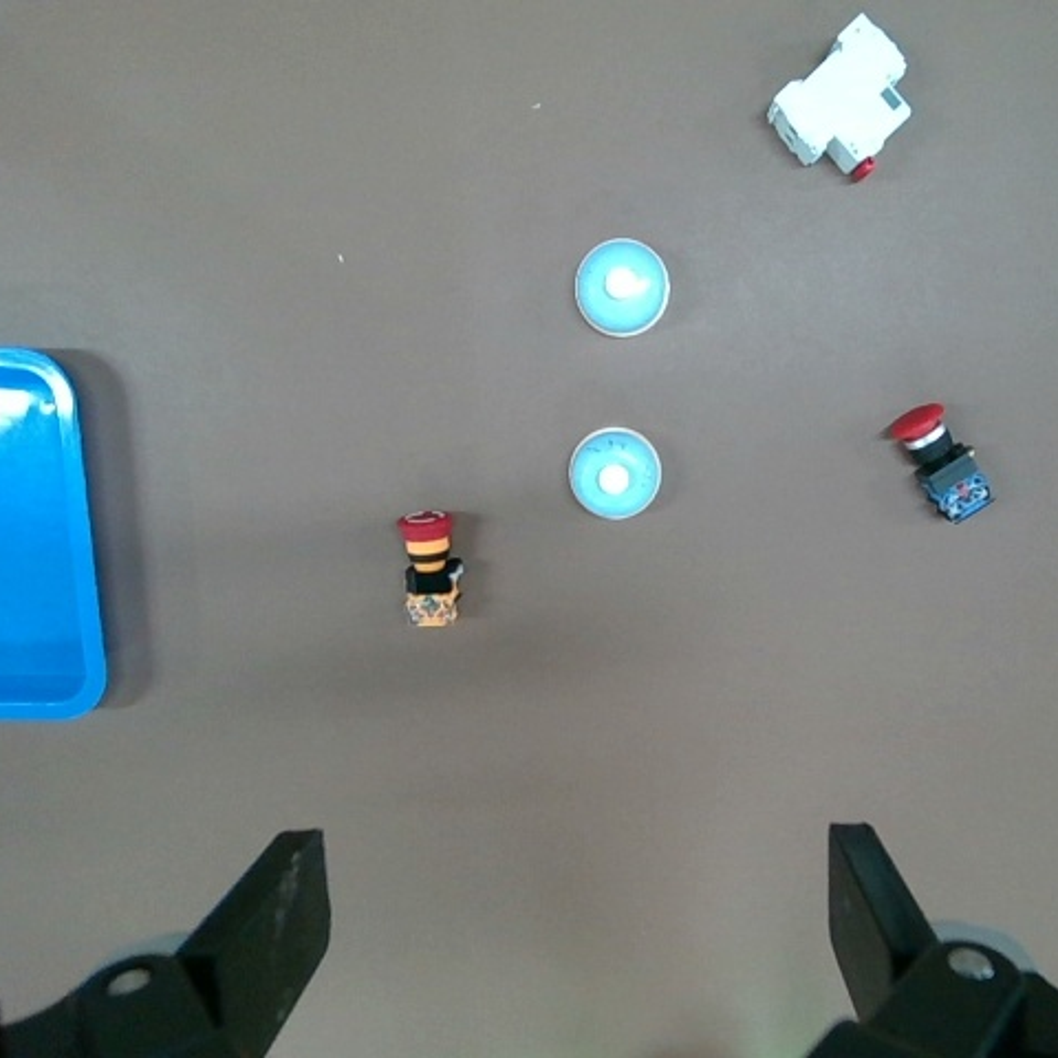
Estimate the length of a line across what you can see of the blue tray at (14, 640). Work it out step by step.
Physical size: about 26.5 cm
Edges: (14, 349), (14, 719)
Size in pixels = 719 - 349 = 370 px
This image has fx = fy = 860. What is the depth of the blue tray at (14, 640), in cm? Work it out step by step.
Depth = focal length * physical size / size in pixels = 860 * 26.5 / 370 = 61.6 cm
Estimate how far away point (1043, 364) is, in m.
0.586
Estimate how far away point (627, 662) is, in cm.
63.0
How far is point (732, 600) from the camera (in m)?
0.621
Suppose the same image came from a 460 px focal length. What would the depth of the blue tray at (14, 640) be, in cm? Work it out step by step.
Depth = focal length * physical size / size in pixels = 460 * 26.5 / 370 = 32.9 cm
